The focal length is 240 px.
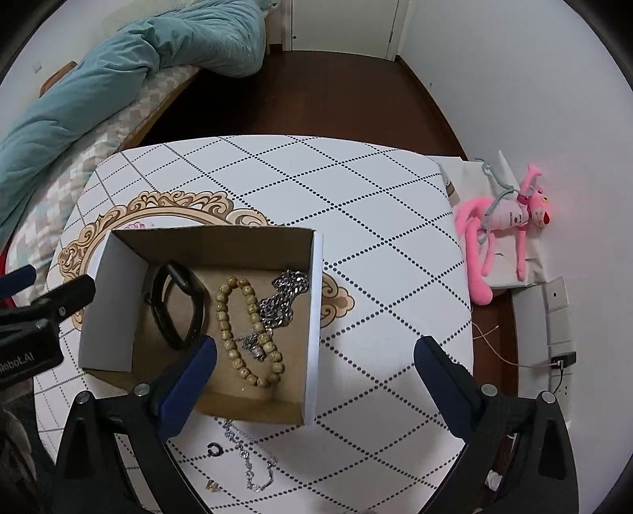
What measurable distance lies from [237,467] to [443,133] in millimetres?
1409

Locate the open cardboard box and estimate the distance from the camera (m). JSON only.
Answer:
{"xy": [314, 316], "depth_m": 0.134}

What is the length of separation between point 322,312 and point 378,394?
8.7 cm

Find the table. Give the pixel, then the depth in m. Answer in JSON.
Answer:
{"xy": [376, 206], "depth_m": 0.252}

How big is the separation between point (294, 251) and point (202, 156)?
209mm

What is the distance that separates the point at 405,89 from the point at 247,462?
5.953 feet

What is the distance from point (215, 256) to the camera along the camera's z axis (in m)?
0.190

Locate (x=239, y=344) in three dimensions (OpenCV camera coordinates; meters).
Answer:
(-0.063, 0.063, 0.190)

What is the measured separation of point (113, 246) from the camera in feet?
0.504

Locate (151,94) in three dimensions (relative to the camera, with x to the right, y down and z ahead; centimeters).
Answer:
(-41.3, -44.0, 39.0)

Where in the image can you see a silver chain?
(283, 300)

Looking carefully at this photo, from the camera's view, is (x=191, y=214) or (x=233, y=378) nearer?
(x=233, y=378)

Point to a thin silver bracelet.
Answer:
(253, 466)

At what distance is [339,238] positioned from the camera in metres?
0.234

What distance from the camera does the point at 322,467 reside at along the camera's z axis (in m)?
0.155

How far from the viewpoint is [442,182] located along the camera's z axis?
0.903ft

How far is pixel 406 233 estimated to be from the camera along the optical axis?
24.0cm

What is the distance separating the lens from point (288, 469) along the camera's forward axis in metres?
0.153

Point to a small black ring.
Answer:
[213, 449]

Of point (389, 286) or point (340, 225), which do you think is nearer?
point (389, 286)

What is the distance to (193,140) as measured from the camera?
287 mm

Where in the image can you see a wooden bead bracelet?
(237, 332)

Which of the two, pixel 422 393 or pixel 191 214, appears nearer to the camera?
pixel 422 393
